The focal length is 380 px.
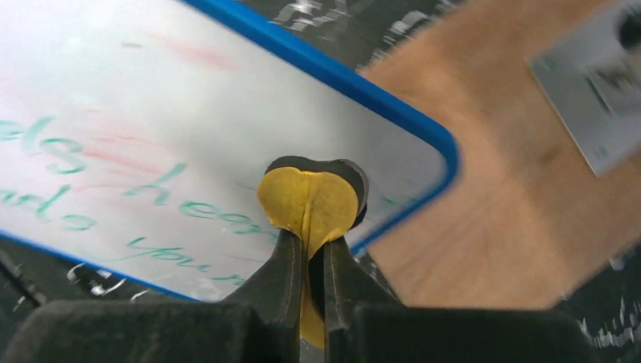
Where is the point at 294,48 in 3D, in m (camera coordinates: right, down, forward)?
(-0.007, -0.037, 0.107)

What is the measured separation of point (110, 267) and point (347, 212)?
0.175 metres

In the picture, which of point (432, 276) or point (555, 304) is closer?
point (432, 276)

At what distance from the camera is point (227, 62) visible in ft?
0.367

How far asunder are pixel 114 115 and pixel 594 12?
325 mm

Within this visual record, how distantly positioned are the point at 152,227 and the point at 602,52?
1.067 ft

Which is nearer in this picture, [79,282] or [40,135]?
[40,135]

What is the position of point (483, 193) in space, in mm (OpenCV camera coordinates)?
(117, 9, 273)

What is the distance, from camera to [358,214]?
0.414 feet

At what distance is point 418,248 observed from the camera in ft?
0.884

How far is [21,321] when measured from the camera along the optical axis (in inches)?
10.15

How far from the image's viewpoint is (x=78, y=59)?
0.117 m

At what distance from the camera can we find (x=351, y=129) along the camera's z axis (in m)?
0.122

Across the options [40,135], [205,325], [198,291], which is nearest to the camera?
[205,325]

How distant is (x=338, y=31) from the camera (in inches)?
10.68

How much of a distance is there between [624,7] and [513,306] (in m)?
0.235

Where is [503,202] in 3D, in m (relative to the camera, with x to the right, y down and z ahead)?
(0.133, 0.015, 0.275)

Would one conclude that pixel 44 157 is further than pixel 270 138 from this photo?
Yes

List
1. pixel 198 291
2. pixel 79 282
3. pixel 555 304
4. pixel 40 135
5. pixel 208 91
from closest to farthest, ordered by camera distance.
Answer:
pixel 208 91 < pixel 40 135 < pixel 198 291 < pixel 79 282 < pixel 555 304

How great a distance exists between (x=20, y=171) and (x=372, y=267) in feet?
0.701

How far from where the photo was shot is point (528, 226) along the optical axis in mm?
277

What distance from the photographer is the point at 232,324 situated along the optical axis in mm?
34
